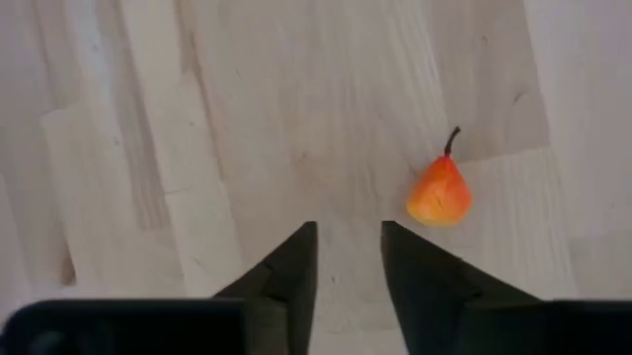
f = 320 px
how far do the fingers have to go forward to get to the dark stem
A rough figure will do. 0.08 m.
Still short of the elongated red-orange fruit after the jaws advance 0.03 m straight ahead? Yes
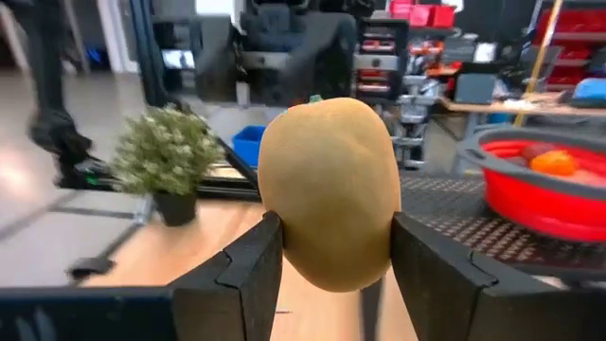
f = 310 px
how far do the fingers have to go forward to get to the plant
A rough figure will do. 0.37 m.
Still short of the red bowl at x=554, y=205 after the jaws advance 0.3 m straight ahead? No
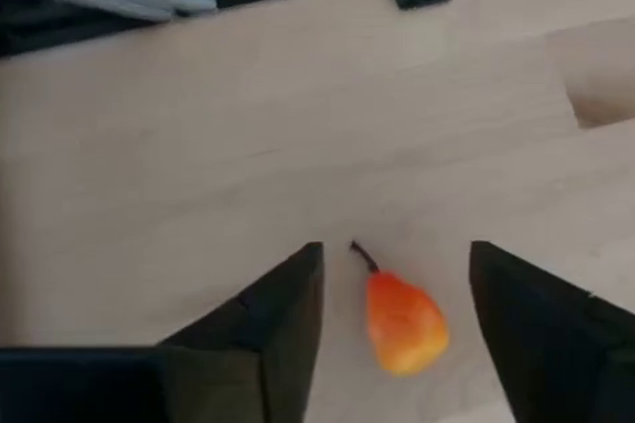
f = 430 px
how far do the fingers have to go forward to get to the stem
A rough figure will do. 0.06 m.
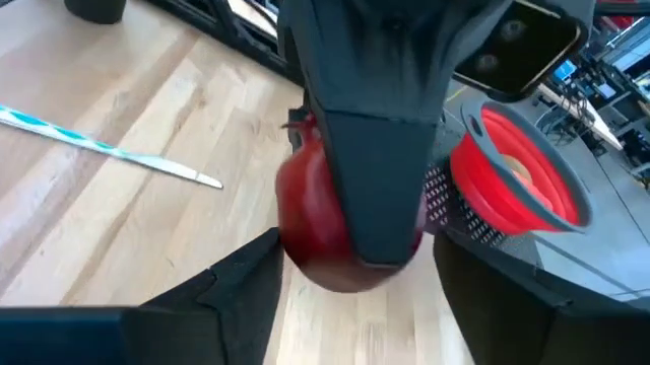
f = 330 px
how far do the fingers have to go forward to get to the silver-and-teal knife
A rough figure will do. 0.22 m.
